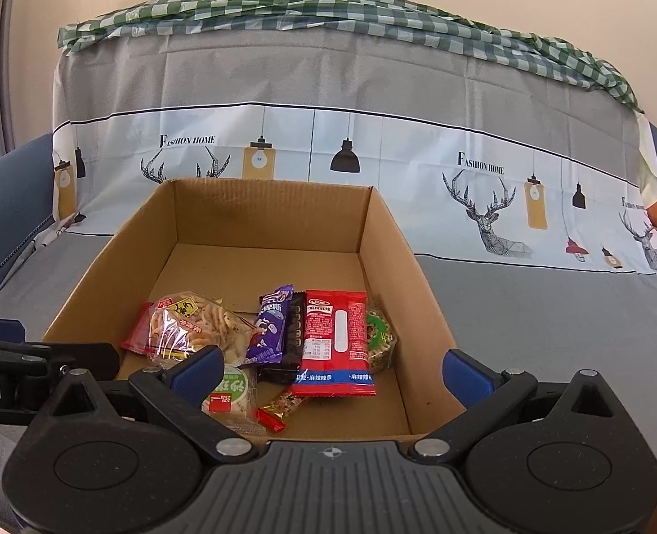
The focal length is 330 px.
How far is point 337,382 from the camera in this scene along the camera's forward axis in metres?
0.251

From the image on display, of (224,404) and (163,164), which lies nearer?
(224,404)

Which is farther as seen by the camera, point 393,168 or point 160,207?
point 393,168

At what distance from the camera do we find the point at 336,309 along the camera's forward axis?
0.327 meters

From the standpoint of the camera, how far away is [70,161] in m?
0.503

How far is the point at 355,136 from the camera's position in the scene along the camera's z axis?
2.048 ft

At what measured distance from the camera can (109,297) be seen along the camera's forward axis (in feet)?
0.871

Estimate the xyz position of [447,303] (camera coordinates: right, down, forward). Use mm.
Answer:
(166, 51, 448)

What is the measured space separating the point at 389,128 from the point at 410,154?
0.222 ft

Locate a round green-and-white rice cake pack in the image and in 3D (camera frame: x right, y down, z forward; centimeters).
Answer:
(229, 394), at (-7.7, 9.9, 24.1)

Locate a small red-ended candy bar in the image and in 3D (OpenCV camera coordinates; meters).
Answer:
[278, 410], at (-0.040, 0.114, 0.248)

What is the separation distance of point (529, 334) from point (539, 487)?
0.442m

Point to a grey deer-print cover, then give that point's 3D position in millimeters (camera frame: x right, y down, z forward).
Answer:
(493, 284), at (269, 27, 501)

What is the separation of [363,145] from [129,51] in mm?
545

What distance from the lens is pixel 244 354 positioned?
26.6cm

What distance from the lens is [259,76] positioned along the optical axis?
572mm

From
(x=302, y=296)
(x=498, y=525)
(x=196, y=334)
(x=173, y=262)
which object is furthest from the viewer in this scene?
(x=173, y=262)

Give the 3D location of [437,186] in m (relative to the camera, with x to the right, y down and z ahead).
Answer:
(0.222, -0.163, 0.647)

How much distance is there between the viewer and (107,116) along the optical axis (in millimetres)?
545

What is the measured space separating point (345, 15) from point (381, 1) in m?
0.192
